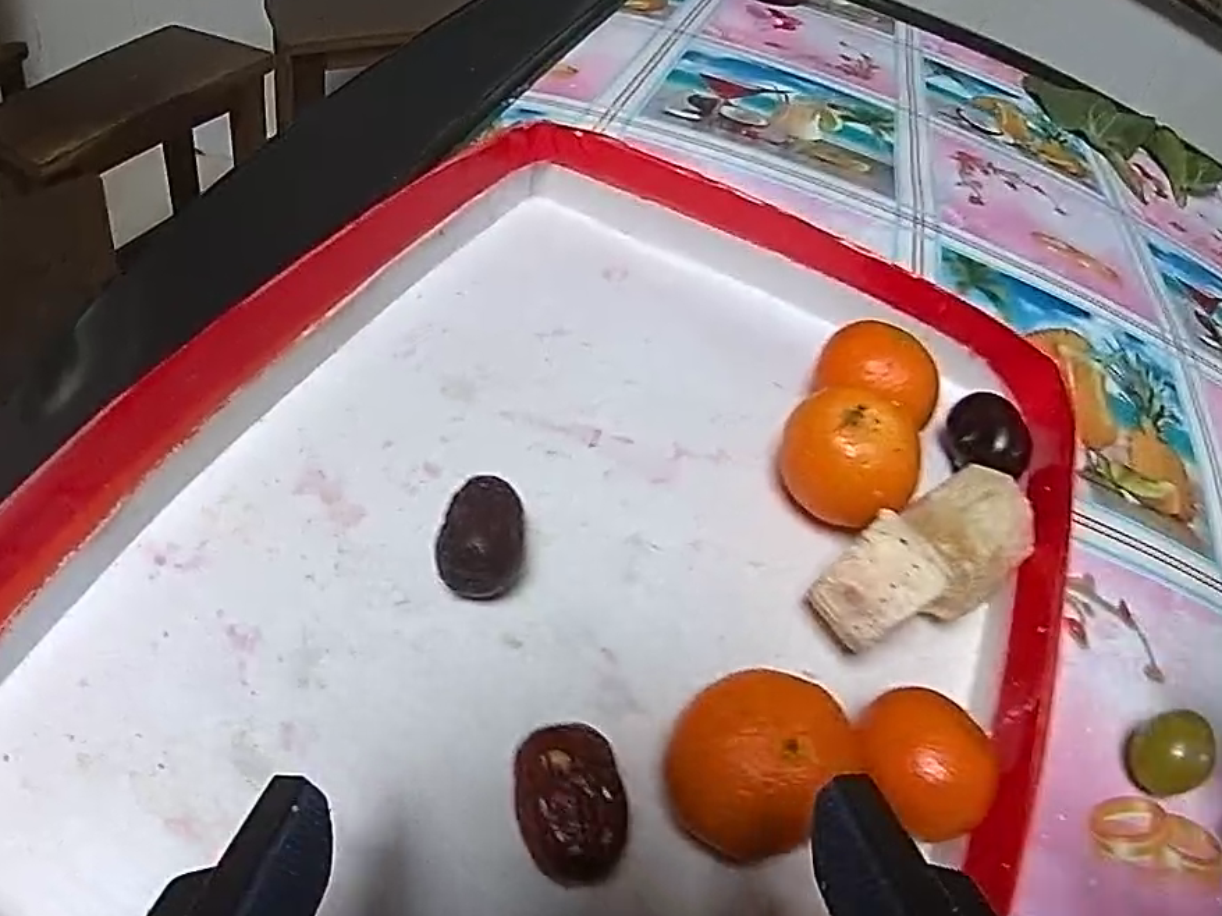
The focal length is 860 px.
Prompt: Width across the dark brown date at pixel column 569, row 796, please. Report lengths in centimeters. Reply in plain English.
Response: For the dark brown date at pixel column 569, row 796, the width is 2.0 centimeters.

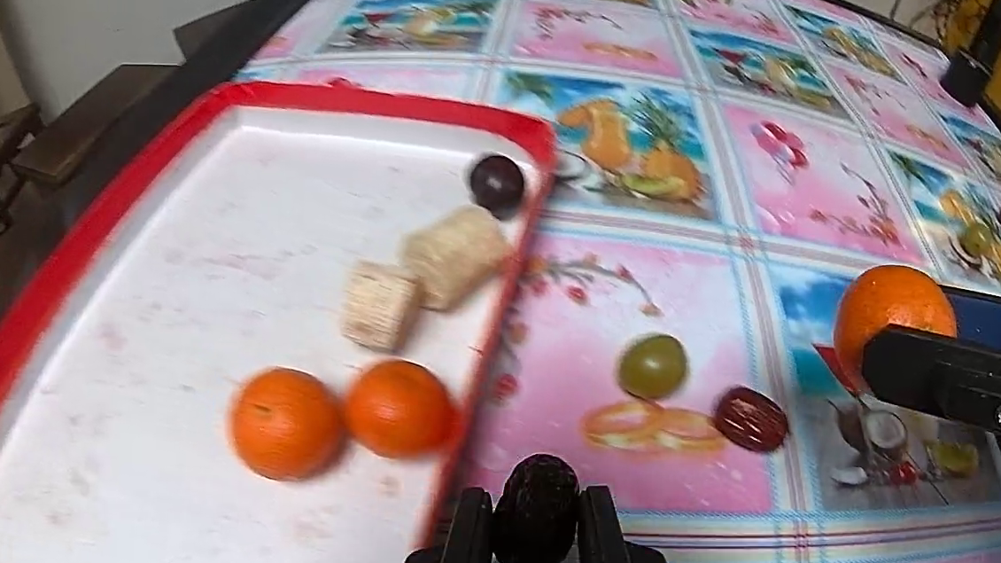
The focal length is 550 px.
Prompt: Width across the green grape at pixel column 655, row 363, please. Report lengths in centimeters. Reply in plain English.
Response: For the green grape at pixel column 655, row 363, the width is 2.6 centimeters.

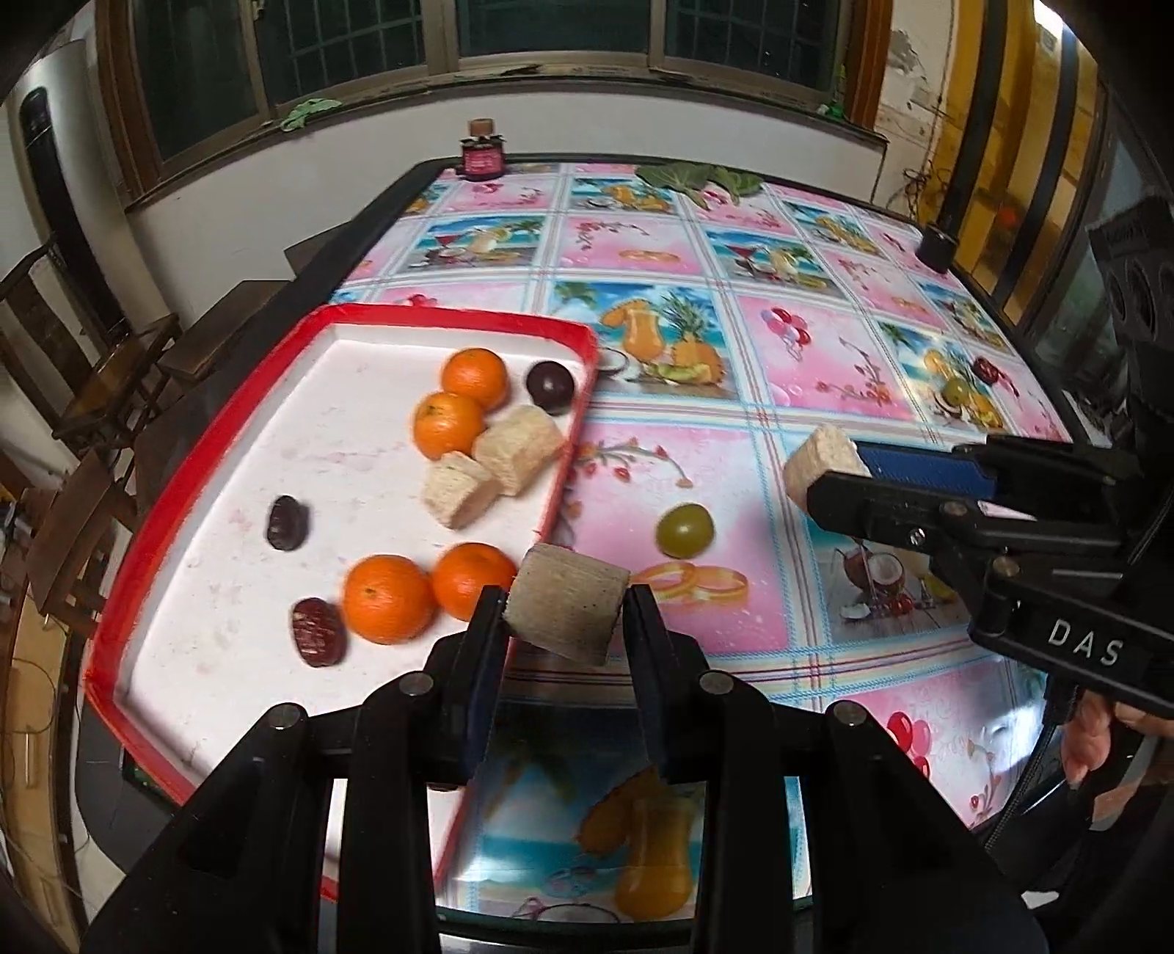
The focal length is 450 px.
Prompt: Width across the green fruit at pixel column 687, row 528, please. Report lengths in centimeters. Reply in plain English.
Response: For the green fruit at pixel column 687, row 528, the width is 2.6 centimeters.

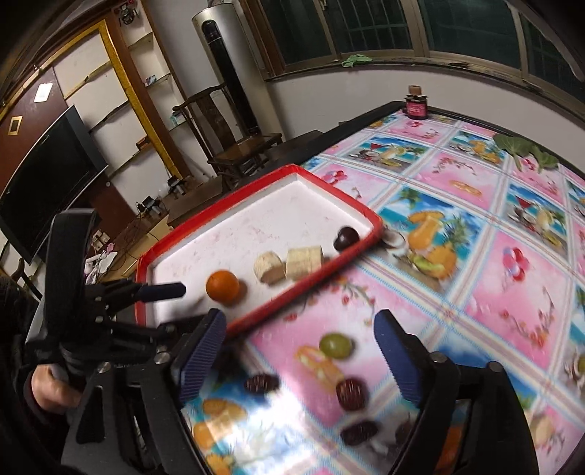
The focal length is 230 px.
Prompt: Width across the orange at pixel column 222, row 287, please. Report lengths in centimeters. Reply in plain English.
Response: For the orange at pixel column 222, row 287, the width is 3.5 centimeters.

